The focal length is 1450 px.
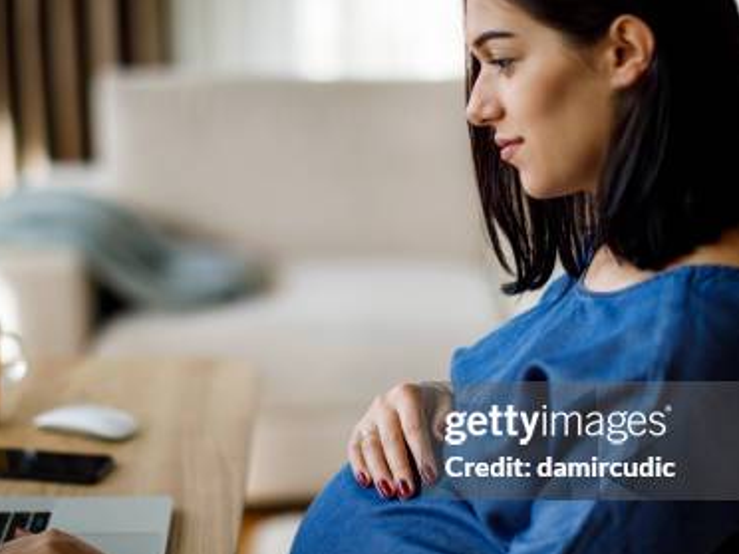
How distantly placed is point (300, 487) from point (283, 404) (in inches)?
6.5

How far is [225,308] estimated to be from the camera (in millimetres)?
2809

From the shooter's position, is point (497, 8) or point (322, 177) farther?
point (322, 177)

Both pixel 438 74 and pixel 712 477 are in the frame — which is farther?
pixel 438 74

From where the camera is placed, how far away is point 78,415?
1.38 metres

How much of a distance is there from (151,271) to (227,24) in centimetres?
129

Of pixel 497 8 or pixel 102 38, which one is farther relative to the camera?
pixel 102 38

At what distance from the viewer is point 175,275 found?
9.39 feet

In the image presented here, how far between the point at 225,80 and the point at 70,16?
68cm

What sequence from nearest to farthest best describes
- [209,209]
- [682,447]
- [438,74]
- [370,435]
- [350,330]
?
[682,447], [370,435], [350,330], [209,209], [438,74]

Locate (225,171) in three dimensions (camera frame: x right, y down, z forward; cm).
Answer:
(-32, -23, 320)

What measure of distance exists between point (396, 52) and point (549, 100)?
310 cm

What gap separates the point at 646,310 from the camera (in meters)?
0.87

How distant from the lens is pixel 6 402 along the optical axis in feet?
4.81

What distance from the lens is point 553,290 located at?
1.15 m

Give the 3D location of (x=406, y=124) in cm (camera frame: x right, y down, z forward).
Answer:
(8, -34, 322)

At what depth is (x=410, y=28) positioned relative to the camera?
400cm

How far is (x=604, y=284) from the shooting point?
99cm

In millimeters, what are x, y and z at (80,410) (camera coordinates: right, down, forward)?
(-280, 129, 1391)

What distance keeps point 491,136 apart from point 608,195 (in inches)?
12.1

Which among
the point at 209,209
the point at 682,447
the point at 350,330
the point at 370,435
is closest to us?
the point at 682,447

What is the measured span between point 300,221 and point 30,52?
39.3 inches

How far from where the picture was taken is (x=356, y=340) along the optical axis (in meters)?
2.67
